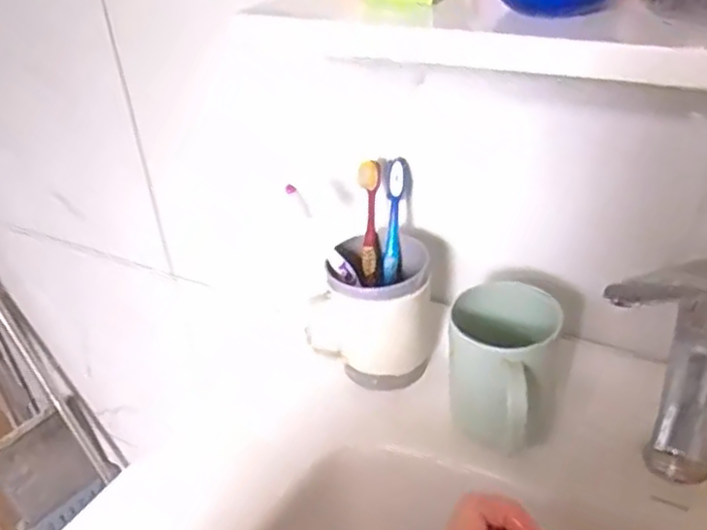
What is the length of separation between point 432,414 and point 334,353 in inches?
3.73

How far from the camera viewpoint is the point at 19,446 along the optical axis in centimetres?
110.2

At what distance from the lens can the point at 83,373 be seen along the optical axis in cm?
112.0

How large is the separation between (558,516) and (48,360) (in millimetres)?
898

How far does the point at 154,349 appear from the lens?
3.763ft

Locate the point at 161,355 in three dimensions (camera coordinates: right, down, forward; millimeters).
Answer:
(-313, 148, 1145)

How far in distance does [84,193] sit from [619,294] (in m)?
0.916

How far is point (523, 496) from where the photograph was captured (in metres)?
0.515

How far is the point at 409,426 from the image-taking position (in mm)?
551

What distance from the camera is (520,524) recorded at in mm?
350

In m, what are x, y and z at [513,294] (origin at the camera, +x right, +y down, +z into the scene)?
(0.119, 0.022, 0.523)

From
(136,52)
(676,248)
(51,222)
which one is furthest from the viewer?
(51,222)

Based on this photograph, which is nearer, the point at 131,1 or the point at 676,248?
the point at 676,248

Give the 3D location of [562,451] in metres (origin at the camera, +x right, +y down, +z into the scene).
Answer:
(0.157, 0.140, 0.528)

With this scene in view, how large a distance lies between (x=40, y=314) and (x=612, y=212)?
2.972 ft

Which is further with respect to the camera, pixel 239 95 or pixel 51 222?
pixel 51 222

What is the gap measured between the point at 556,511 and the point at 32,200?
0.889 m

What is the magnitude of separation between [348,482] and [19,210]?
0.779 metres

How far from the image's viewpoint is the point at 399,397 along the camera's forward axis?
0.569 m

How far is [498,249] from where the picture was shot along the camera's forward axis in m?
0.612

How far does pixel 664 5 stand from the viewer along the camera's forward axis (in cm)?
36.2

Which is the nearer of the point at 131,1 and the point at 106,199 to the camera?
the point at 131,1

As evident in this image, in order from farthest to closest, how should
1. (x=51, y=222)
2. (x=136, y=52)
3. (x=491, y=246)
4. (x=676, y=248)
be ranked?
(x=51, y=222) > (x=136, y=52) > (x=491, y=246) > (x=676, y=248)
